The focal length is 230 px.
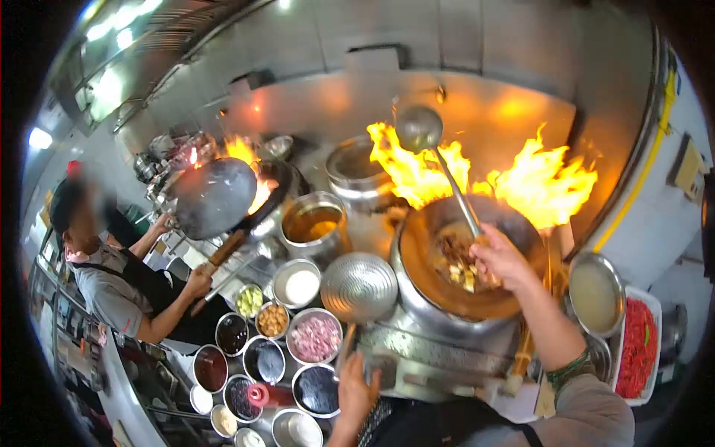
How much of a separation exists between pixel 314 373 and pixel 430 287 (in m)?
0.41

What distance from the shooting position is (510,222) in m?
0.66

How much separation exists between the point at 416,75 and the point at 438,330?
2.22 m

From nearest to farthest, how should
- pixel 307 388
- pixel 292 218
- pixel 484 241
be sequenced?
pixel 484 241 < pixel 307 388 < pixel 292 218

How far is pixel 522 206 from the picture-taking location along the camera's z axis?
67.3 centimetres

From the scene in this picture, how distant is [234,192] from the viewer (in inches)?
37.85

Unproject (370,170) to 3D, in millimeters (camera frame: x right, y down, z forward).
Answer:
(-10, -281, 1144)

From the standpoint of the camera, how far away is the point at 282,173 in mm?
1036

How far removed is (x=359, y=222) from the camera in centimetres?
99.8

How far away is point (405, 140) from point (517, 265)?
0.47 metres

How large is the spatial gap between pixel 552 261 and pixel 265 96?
217.7 cm

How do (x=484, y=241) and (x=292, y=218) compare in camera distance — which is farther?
(x=292, y=218)

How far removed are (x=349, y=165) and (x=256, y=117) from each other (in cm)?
118.2

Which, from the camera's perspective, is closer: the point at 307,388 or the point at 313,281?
the point at 307,388

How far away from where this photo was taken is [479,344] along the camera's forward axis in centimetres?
58.8

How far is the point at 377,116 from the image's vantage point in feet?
6.76

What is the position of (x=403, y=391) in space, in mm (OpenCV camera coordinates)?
(89, 460, 514)

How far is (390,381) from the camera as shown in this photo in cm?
53.6

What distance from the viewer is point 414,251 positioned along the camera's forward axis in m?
0.69

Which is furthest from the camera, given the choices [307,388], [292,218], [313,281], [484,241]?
[292,218]

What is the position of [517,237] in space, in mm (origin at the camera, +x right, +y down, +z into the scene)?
(448, 34, 602)

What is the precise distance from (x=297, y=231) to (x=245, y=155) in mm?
1262
